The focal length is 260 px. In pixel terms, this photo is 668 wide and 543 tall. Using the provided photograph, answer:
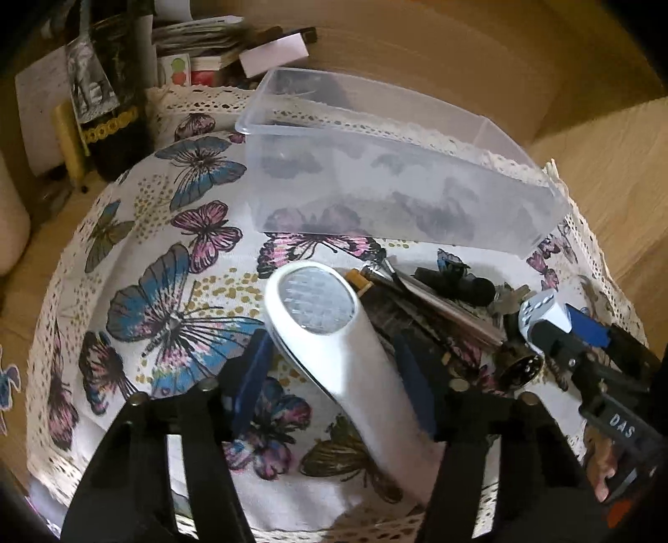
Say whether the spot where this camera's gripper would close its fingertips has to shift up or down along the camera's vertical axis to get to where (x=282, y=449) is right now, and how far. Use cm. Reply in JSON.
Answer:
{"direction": "down", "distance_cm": 4.6}

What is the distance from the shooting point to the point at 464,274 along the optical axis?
0.168 metres

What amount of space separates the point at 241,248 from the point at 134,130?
0.175 m

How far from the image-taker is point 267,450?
91 mm

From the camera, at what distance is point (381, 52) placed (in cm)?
25.1

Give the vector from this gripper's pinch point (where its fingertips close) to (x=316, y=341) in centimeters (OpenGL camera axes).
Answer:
(-0.7, 0.8, 3.6)

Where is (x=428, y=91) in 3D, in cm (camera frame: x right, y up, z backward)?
(14.1, 26.8, -29.8)

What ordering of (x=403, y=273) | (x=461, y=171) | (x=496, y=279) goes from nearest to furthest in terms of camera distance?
(x=461, y=171)
(x=403, y=273)
(x=496, y=279)

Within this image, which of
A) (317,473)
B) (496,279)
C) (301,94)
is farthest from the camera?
(301,94)

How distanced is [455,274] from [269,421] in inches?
5.45

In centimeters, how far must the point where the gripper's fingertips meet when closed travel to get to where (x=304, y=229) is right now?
7.0

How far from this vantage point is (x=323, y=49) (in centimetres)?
24.6

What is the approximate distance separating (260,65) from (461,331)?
30.8cm

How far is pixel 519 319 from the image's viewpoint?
0.152 meters

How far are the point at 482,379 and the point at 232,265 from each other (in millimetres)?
167

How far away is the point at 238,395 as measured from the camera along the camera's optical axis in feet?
0.227

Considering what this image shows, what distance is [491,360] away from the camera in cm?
13.8

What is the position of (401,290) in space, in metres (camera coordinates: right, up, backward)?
(0.039, -0.012, -0.145)

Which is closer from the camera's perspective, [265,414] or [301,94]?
[265,414]

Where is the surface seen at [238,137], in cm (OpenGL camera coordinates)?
(-9.4, 13.0, -21.5)

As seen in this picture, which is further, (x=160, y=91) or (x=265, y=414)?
(x=160, y=91)

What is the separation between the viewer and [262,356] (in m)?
0.093

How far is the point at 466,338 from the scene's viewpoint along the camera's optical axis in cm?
14.4

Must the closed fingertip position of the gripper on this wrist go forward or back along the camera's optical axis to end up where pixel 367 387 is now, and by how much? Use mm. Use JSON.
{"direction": "back", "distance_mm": 41}

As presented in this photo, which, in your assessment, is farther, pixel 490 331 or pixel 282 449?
pixel 490 331

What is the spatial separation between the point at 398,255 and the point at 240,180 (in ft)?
0.425

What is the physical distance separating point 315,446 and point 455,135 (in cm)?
35.4
